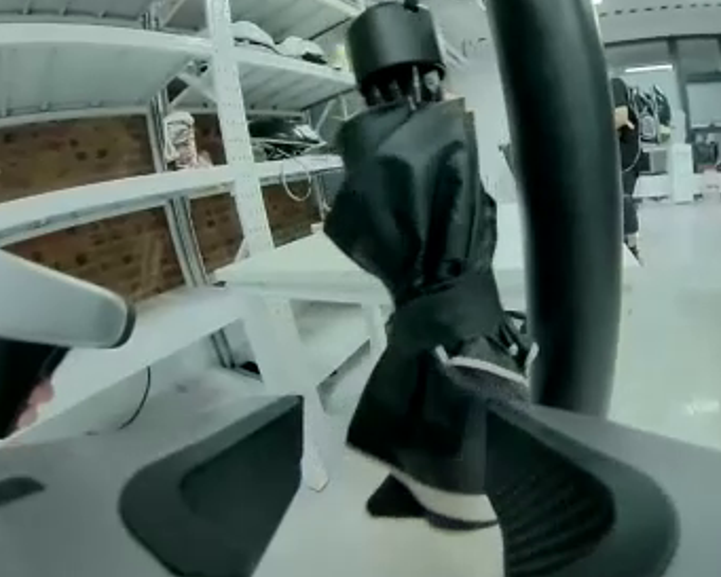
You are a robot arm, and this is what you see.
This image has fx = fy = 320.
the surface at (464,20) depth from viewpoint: 3.091m.
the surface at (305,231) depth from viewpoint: 2.141m.
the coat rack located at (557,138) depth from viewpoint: 0.108m.
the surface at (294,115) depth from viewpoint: 1.884m.
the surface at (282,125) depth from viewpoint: 1.335m.
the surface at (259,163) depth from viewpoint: 1.058m.
